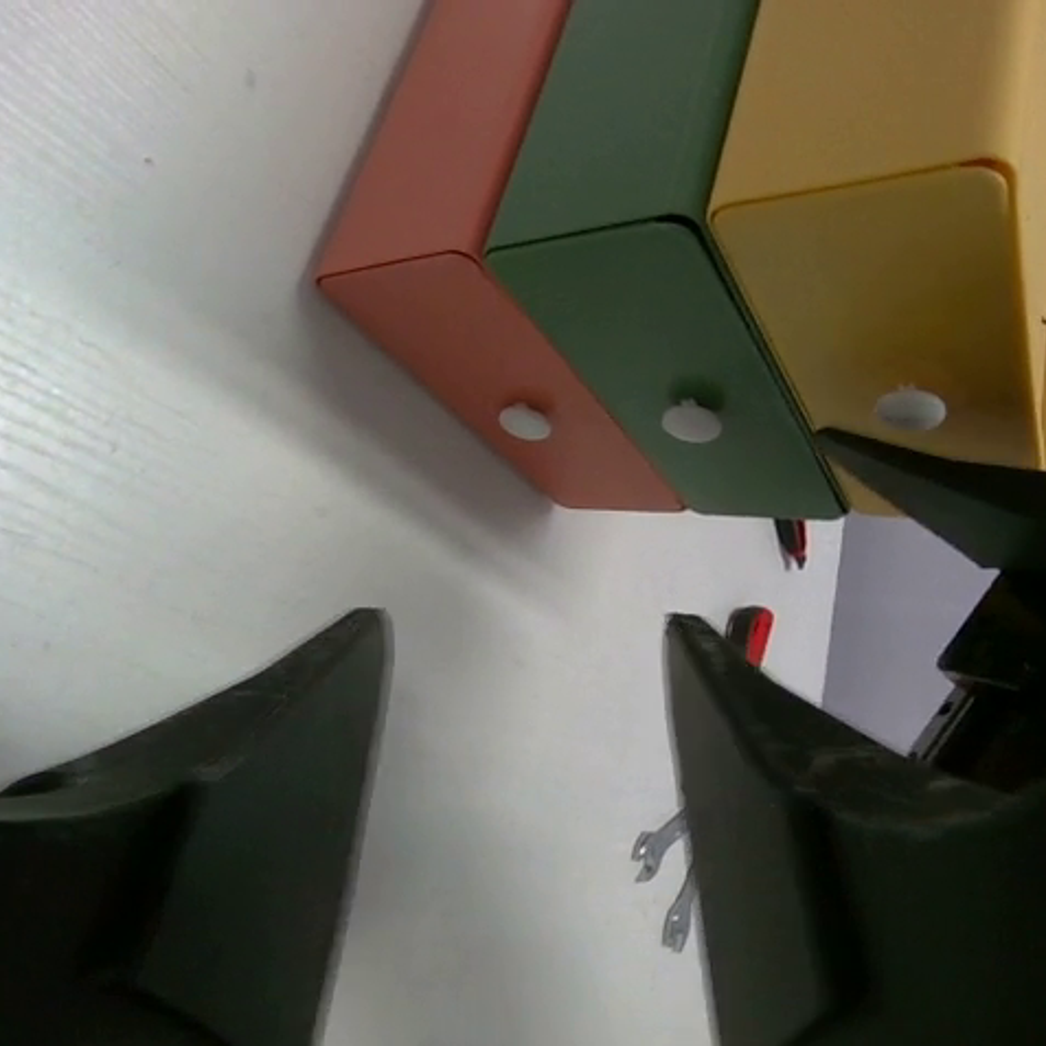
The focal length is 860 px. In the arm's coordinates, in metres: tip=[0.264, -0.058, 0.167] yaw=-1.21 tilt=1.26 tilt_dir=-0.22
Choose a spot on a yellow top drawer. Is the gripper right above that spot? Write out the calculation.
Yellow top drawer: at (893, 187)
Spot straight below the gripper: (39, 605)
Error right in the picture: about 0.082 m
Error up in the picture: about 0.098 m
Picture right, in the arm's axes = (cos(yaw), sin(yaw)) = (cos(-1.21), sin(-1.21)) = (0.353, -0.936)
Picture up, in the arm's axes = (-sin(yaw), cos(yaw)) = (0.936, 0.353)
Move = error right * picture right + error up * picture up = 0.082 * (0.353, -0.936) + 0.098 * (0.936, 0.353) = (0.121, -0.042) m
New position = tip + move = (0.264, -0.058) + (0.121, -0.042) = (0.385, -0.100) m
Length of the move = sqrt(0.121^2 + (-0.042)^2) = 0.128 m
Lined up (within 0.02 m)? 0.128 >= 0.02, so no
